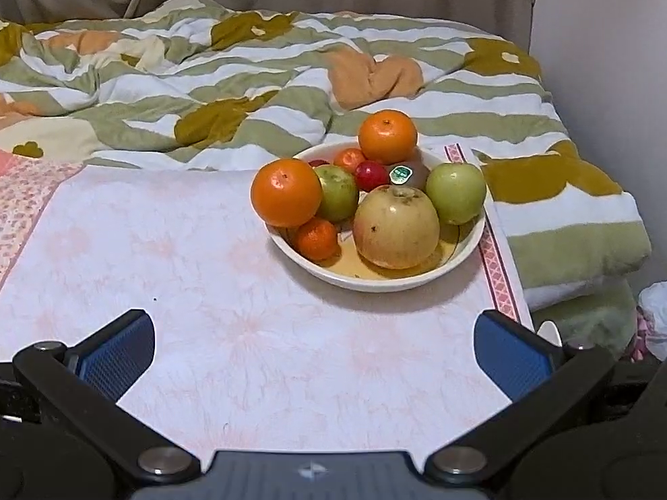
**Numbering them 1 and 2 from the right in this photo, which gets number 1, the small mandarin located at x=317, y=238 or the green apple located at x=456, y=192?**
The green apple

**If a cursor that belongs on the small mandarin located at x=317, y=238 sat on the green apple located at x=456, y=192 instead, which way would it be off, left or right?**
Right

**If you read the photo like a line of Hebrew text, does the pale floral cloth located at x=195, y=292 come after or before the middle?**
After

**Is a left pan the correct fix for the pale floral cloth located at x=195, y=292 being off-centre?**
Yes

